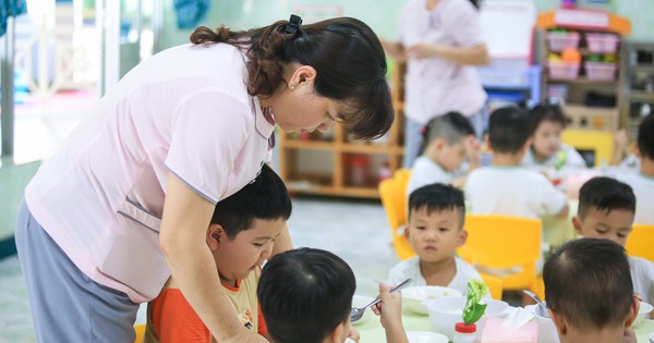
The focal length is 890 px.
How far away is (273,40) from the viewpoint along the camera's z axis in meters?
1.63

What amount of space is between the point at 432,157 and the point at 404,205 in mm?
270

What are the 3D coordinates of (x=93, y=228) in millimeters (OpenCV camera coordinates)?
(-450, 109, 1715)

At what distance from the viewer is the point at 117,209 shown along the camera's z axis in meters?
1.70

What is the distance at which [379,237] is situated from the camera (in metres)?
5.68

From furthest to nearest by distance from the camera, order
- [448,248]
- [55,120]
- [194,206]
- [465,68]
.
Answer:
[55,120] > [465,68] > [448,248] > [194,206]

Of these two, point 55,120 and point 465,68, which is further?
point 55,120

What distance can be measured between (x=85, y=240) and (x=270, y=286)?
387mm

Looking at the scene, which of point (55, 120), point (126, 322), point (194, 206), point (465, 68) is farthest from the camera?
point (55, 120)

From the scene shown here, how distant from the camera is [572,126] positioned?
6.92 m

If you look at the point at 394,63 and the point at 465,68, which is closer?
the point at 465,68

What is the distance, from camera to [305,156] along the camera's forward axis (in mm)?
7336

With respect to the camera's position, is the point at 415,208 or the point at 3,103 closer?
the point at 415,208

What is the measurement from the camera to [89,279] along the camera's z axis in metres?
1.74

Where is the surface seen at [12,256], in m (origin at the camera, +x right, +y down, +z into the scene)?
(-1.76, 0.48, 4.98)

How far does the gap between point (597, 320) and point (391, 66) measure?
16.6ft

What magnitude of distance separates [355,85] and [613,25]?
561cm

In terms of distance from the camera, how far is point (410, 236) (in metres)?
3.06

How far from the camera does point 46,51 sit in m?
6.91

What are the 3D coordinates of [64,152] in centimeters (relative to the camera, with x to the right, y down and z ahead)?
(-51, -4, 175)

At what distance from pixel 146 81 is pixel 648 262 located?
174cm

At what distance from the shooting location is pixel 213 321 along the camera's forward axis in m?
1.59

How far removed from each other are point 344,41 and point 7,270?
142 inches
